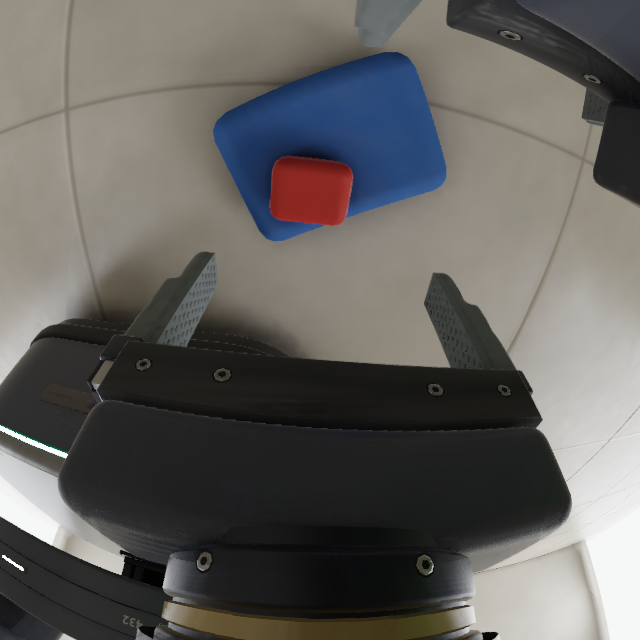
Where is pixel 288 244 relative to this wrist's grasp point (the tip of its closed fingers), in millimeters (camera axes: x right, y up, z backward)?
(-36, 60, -177)

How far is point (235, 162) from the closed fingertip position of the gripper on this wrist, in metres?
0.147

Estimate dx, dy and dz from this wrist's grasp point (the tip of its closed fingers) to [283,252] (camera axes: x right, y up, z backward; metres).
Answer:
(-0.042, 0.052, -0.183)

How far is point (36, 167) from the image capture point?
266mm

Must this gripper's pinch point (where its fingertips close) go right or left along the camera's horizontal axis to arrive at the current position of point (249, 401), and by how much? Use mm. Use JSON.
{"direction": "left", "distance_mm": 17}

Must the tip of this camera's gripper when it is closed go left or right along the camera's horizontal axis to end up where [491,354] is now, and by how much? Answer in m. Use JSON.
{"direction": "right", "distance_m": 0.060}

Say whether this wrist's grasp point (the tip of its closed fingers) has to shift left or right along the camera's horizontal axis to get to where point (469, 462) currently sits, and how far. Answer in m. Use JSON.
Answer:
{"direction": "right", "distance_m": 0.028}

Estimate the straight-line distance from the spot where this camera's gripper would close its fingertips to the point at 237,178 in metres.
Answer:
0.146

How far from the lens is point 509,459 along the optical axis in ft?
0.184

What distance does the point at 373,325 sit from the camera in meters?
0.400

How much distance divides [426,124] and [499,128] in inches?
4.46

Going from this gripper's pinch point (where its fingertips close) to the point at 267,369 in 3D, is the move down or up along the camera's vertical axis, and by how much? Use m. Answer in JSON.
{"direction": "down", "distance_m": 0.033}

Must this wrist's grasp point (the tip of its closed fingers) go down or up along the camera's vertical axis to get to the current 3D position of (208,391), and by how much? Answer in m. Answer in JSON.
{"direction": "down", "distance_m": 0.037}

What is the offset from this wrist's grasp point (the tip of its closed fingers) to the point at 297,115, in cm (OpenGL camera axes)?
(-1.9, 13.4, -5.0)

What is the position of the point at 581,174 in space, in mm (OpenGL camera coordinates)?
(309, 172, -266)

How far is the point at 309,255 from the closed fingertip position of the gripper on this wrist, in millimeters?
191

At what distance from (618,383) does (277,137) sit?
781 millimetres

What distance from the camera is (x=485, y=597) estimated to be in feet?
5.410

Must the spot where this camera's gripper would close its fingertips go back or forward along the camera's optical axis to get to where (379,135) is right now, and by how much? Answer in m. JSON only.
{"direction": "forward", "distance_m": 0.057}

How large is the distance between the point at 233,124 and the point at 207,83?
8.5cm
